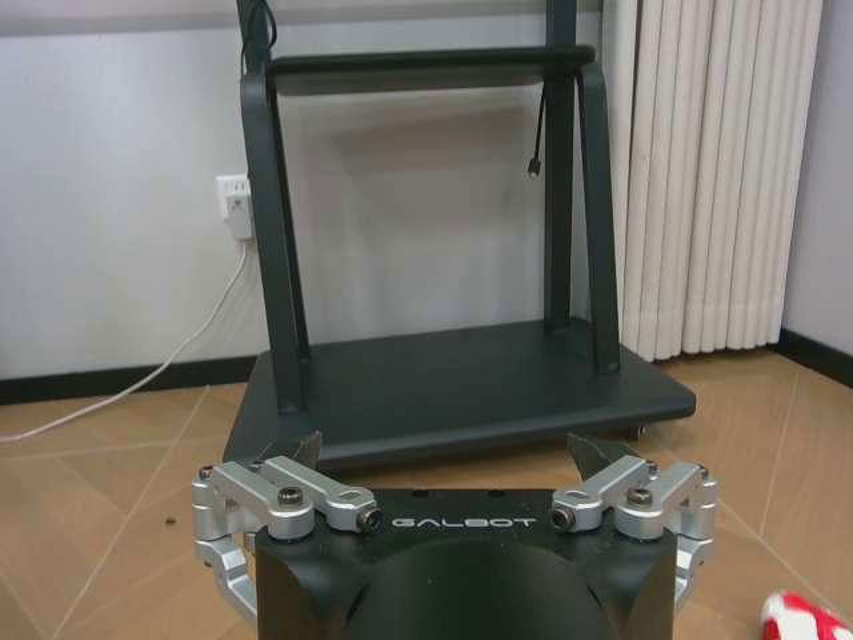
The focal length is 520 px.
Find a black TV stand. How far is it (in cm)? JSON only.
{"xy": [395, 399], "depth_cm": 82.4}
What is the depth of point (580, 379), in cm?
85.4
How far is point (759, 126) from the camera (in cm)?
94.6
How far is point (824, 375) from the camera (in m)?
1.006
